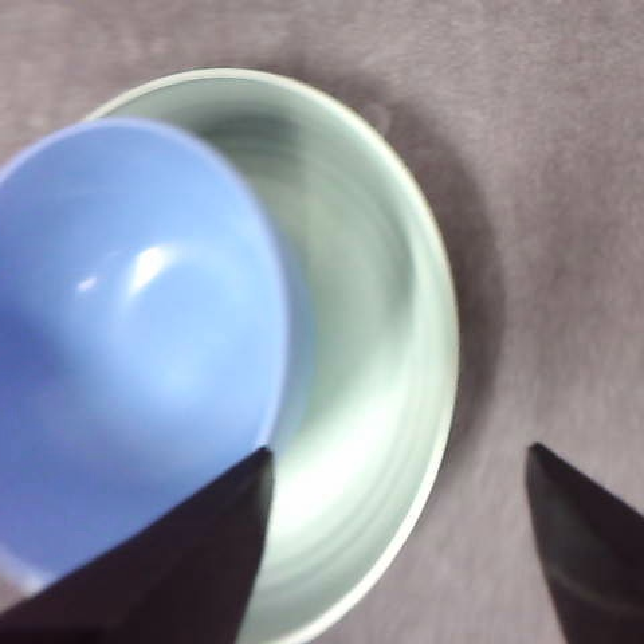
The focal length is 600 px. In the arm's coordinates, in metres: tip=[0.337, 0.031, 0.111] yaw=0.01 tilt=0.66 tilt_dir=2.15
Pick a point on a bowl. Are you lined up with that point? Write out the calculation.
Bowl: pixel (106, 337)
Where the gripper would land if it went straight down: (493, 452)
Offset right in the image ~ -0.152 m
Offset up in the image ~ 0.043 m
Image right, in the arm's axes = (cos(yaw), sin(yaw)) = (cos(0.01), sin(0.01)) = (1.000, 0.010)
Image up, in the arm's axes = (-sin(yaw), cos(yaw)) = (-0.010, 1.000)
Move = offset right * image right + offset up * image up = -0.152 * (1.000, 0.010) + 0.043 * (-0.010, 1.000) = (-0.152, 0.041) m
Goal = tip + move = (0.337, 0.031) + (-0.152, 0.041) = (0.185, 0.072) m
Distance to move = sqrt((-0.152)**2 + 0.041**2) = 0.157 m
Lined up (within 0.02 m)? 0.157 >= 0.02, so no
